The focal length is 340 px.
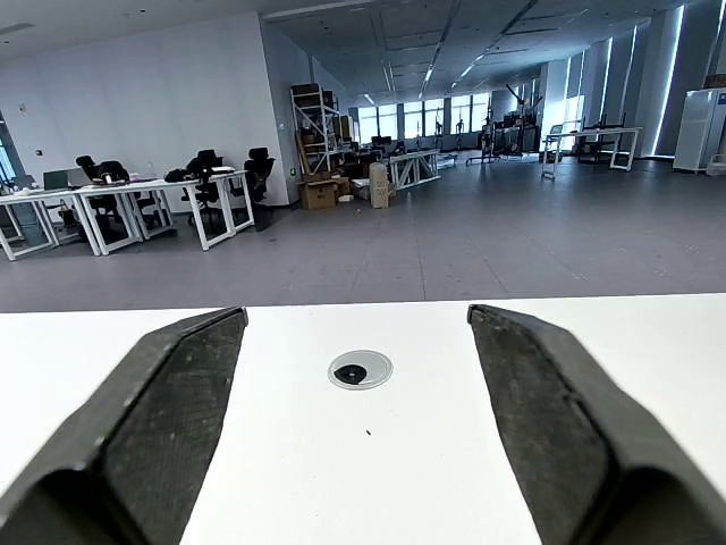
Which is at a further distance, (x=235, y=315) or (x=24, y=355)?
(x=24, y=355)

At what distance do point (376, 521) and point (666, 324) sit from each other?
32.8cm

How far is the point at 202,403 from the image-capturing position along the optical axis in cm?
7.5

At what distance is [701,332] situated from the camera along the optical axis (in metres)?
0.31

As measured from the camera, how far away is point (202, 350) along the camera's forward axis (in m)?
0.08

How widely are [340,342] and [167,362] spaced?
290 mm

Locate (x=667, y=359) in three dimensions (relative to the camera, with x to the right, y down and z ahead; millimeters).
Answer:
(254, 53, 283)

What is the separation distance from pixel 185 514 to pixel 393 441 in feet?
0.61

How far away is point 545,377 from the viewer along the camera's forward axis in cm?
6.4

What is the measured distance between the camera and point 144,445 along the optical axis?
5.7 centimetres

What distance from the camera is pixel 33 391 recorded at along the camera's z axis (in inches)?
12.82

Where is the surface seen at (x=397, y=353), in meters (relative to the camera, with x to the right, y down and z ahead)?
(0.037, 0.055, 0.324)

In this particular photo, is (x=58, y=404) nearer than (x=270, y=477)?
No

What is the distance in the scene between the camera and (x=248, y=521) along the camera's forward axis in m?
0.20

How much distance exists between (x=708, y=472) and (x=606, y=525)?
225mm

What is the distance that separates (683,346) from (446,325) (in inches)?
7.80

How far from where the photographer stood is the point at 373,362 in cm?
31.5

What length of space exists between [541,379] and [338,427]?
20.7 cm

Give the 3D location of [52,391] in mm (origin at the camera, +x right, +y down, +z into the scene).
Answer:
(-289, 91, 325)

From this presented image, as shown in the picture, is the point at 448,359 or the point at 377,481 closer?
the point at 377,481

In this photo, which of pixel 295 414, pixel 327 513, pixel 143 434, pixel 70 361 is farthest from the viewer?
pixel 70 361

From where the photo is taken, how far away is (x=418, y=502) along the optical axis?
0.20 metres

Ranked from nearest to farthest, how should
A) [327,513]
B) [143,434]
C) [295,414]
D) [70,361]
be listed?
[143,434] → [327,513] → [295,414] → [70,361]
